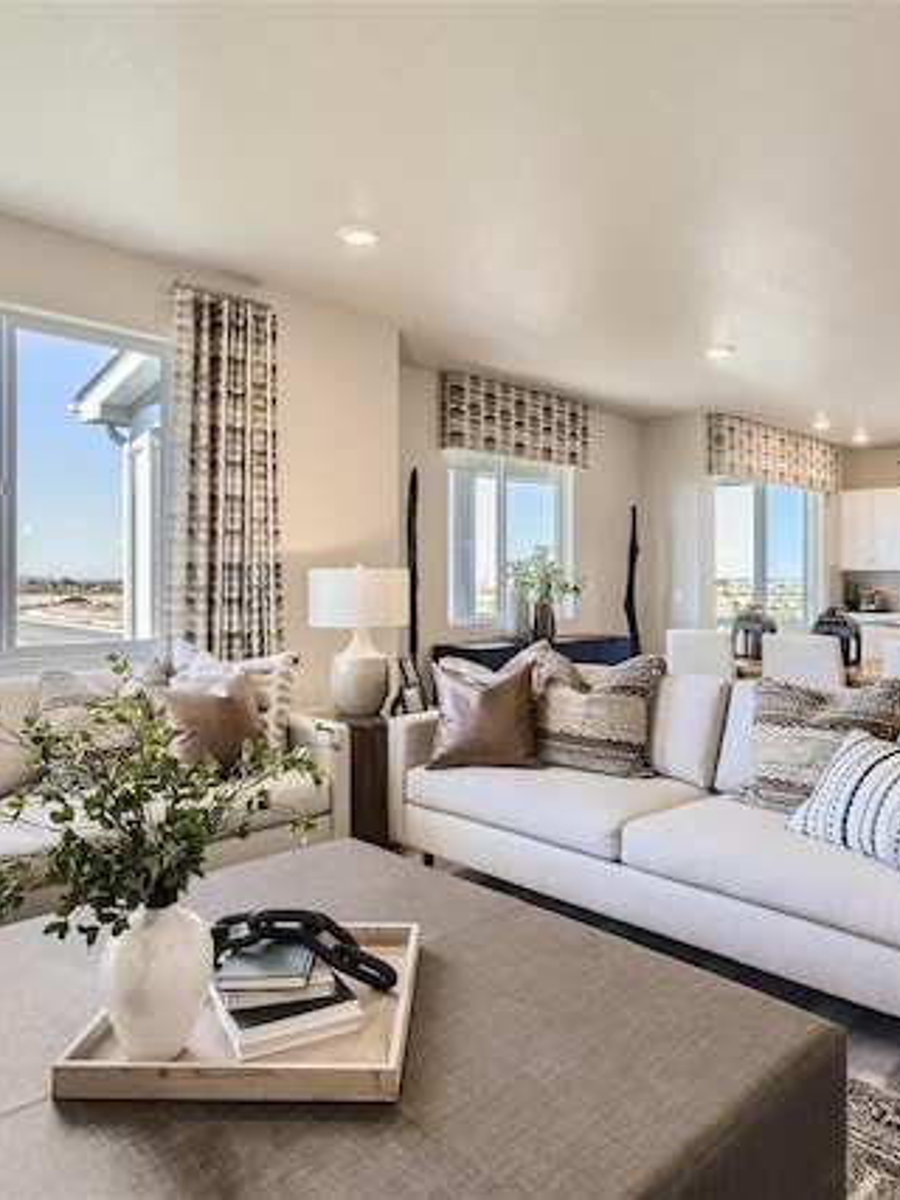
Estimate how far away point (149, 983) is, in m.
1.20
